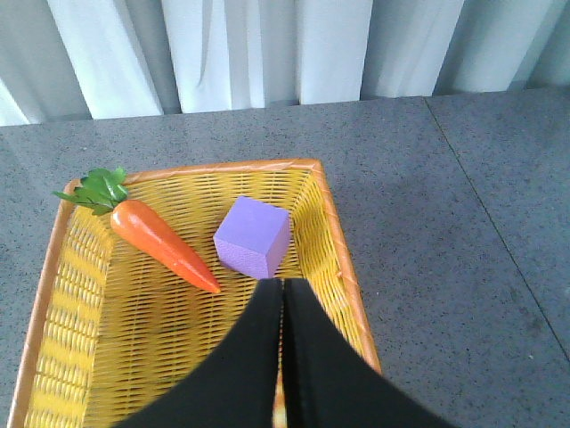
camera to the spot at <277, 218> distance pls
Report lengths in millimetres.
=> Somewhere near 455 millimetres.
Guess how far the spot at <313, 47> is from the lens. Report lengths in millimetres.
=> About 602 millimetres.
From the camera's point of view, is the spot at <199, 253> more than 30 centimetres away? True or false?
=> True
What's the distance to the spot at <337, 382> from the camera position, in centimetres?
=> About 6.7 centimetres from the camera.
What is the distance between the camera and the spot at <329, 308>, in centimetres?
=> 42.9 centimetres, roughly.
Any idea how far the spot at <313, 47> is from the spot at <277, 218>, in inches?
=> Approximately 10.8 inches.
